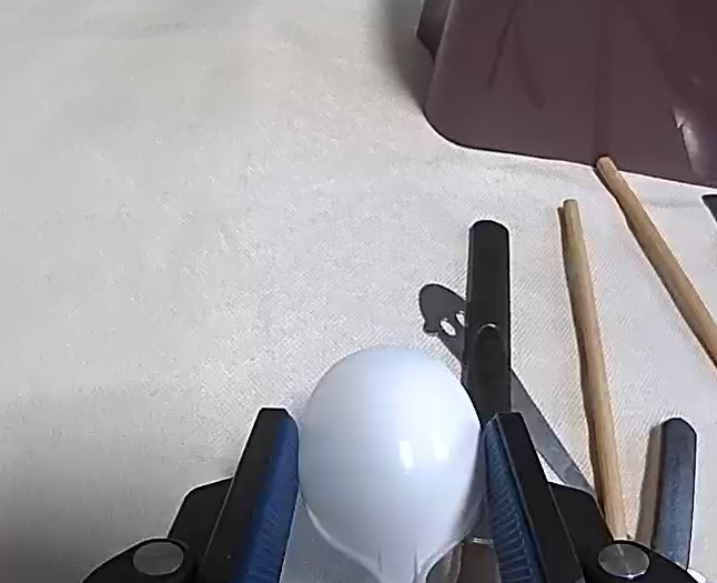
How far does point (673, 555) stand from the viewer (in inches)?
6.02

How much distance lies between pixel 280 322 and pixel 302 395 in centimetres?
2.2

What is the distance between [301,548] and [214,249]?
0.09 meters

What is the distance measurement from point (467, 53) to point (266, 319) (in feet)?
0.35

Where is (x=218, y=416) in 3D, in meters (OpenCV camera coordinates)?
(-0.034, 0.031, 0.163)

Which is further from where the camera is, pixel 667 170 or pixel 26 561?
pixel 667 170

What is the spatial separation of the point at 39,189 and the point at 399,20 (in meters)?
0.17

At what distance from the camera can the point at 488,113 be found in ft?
0.74

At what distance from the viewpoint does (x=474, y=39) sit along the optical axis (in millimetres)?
204

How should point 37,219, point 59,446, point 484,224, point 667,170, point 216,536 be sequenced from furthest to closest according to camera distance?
point 667,170
point 484,224
point 37,219
point 59,446
point 216,536

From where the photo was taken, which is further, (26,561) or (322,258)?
(322,258)

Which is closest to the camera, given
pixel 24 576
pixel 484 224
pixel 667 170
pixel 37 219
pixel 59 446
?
pixel 24 576

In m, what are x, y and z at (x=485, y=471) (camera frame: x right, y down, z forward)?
(0.022, 0.031, 0.113)

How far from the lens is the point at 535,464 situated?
0.10 m

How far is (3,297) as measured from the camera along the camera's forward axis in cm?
17.1

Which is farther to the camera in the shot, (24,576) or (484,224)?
(484,224)

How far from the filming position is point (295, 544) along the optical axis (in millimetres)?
147

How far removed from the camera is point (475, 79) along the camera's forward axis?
0.704 ft

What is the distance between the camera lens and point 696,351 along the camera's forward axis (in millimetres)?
198

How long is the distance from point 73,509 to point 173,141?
0.12 metres

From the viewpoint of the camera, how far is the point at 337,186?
0.707ft

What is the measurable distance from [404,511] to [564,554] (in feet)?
0.11

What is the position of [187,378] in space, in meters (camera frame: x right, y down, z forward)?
(-0.043, 0.022, 0.167)
